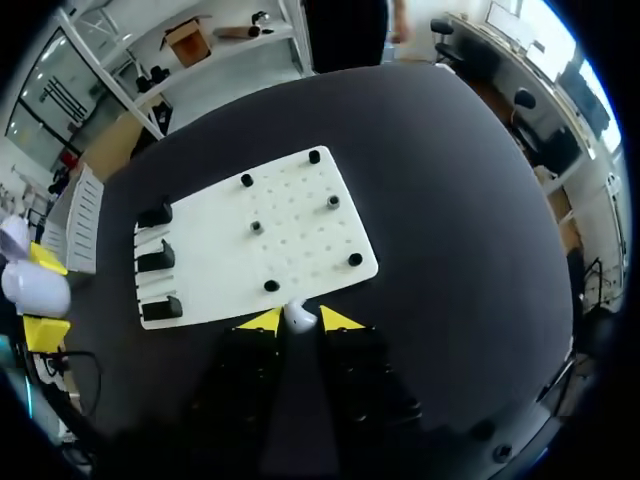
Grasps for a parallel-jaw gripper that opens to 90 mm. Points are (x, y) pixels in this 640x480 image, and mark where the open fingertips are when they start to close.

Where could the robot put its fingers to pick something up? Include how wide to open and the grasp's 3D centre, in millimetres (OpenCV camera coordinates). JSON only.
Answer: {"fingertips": [[170, 226], [171, 199]], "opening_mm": 40, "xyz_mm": [-173, -26, 228]}

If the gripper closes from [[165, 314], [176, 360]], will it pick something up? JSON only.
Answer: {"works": false, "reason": "finger_hits_object"}

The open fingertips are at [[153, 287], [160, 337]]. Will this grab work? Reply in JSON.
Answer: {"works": true}

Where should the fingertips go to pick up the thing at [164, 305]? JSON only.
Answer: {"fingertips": [[166, 292], [173, 328]]}

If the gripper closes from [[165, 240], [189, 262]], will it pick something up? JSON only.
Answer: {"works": true}

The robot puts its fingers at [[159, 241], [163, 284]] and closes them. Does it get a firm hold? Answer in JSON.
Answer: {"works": true}

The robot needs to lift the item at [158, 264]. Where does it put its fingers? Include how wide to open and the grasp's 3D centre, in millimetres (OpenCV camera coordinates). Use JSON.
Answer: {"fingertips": [[160, 245], [163, 279]], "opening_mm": 43, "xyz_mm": [-177, 35, 211]}

